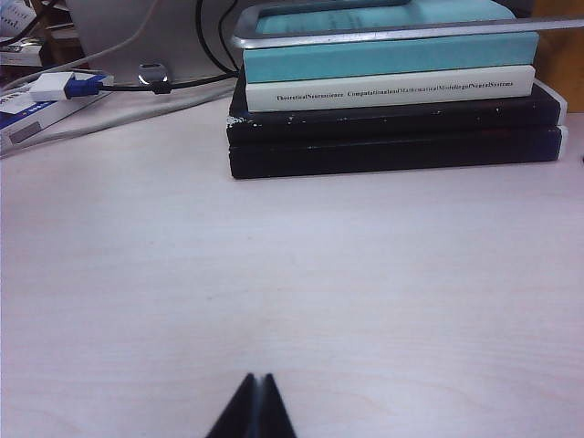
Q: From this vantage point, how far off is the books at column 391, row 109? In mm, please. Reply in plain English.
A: Approximately 363 mm.
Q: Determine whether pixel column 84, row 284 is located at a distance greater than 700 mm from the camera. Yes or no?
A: no
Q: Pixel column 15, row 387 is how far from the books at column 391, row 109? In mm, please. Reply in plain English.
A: Roughly 331 mm in a straight line.
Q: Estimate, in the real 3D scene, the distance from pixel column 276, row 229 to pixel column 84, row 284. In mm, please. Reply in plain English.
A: Just about 139 mm.
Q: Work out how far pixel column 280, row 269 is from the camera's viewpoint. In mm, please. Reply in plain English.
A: 283 mm or so.
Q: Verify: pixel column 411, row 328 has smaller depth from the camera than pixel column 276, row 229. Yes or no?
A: yes
